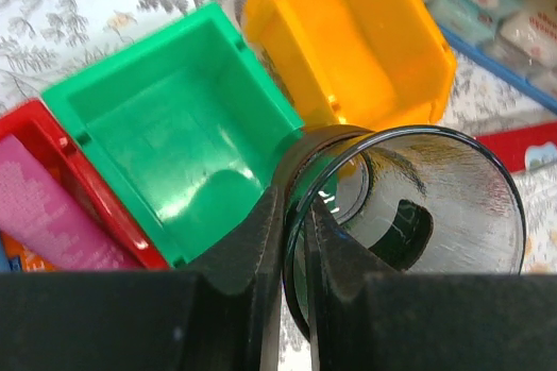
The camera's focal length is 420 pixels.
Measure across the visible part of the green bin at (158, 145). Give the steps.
Physical size ≈ 11.8 cm
Edges: (108, 183), (263, 67)
Size in the image = √((263 − 108)² + (183 − 67)²) = 194 px
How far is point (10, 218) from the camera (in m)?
0.23
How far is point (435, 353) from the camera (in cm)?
3.0
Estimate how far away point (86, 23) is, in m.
0.32
